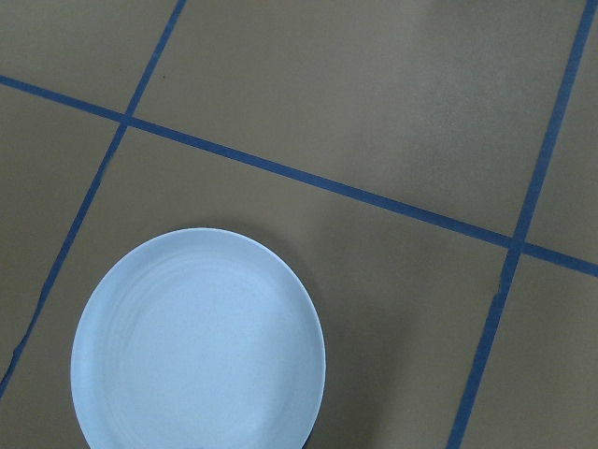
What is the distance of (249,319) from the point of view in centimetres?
39.0

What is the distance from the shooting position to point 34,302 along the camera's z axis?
0.433 metres

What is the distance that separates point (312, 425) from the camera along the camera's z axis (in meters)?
0.342

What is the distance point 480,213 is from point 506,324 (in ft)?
0.313

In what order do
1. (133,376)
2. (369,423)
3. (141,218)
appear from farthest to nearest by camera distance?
(141,218)
(133,376)
(369,423)

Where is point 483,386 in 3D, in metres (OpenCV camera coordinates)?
(0.149, 0.133, 0.352)

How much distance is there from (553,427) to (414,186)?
223 millimetres

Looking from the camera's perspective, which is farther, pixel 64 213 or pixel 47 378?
pixel 64 213

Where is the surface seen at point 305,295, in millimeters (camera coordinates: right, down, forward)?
(4, 61, 363)

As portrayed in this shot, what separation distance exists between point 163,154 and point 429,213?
27.0 cm

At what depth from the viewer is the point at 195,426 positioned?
379 millimetres

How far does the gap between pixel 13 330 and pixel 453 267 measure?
0.428 m

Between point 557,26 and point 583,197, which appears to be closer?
point 583,197

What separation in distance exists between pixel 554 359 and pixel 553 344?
0.012m

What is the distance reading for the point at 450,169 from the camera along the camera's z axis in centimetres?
39.2

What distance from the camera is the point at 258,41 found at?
45.3 cm

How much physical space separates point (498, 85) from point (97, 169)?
0.406 metres

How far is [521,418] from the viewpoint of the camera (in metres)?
0.343

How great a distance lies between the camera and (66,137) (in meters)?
0.467

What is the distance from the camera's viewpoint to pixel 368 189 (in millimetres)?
401

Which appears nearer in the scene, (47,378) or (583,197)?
(583,197)

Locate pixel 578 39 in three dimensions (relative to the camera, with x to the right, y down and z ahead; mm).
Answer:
(259, -170, 399)

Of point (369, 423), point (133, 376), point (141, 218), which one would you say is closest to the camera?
point (369, 423)
